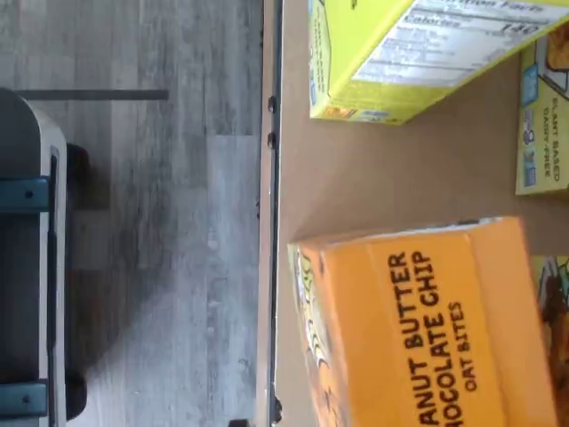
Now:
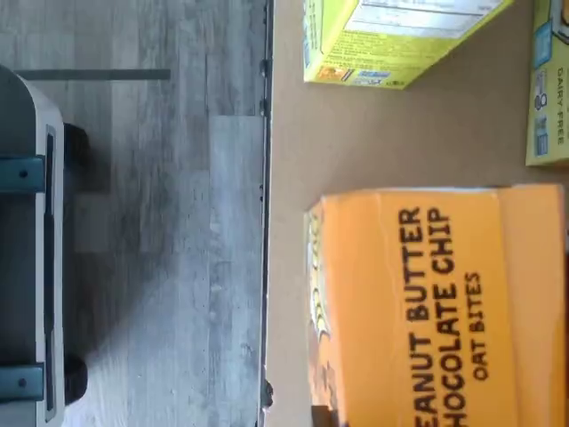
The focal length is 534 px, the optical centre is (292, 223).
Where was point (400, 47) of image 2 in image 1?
[400, 93]
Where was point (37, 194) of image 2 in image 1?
[41, 213]
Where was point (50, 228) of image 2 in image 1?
[53, 247]
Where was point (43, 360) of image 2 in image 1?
[45, 377]
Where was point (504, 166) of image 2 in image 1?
[495, 195]
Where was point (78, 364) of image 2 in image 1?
[78, 380]
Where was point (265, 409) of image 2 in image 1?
[274, 424]
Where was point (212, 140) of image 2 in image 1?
[209, 158]
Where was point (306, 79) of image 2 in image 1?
[312, 116]
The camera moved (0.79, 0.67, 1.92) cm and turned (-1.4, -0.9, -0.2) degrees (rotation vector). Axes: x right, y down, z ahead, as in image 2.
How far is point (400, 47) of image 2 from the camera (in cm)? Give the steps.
Match in image 1: (400, 93)
Lens distortion: small
With the camera's turn undone = (400, 93) rotated by (1.4, 0.9, 0.2) degrees = (410, 79)
Parallax in y = 79 - 47 = 32 px
Pixels from centre = 79 - 223 = -144 px
Depth = (focal length * move down - pixels from centre * move ahead) / parallax = (534 * 0.67 - (-144) * 1.92) / 32 = (357.78 - (-276.48)) / 32 = 634.26 / 32 = 19.8 cm
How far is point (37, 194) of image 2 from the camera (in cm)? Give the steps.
Match in image 1: (41, 213)
Lens distortion: small
With the camera's turn undone = (41, 213) rotated by (1.4, 0.9, 0.2) degrees = (51, 199)
Parallax in x = 51 - 37 = 14 px
Pixels from centre = 51 - 292 = -241 px
Depth = (focal length * move right - pixels from centre * move ahead) / parallax = (534 * 0.79 - (-241) * 1.92) / 14 = (421.86 - (-462.72)) / 14 = 884.58 / 14 = 63.2 cm
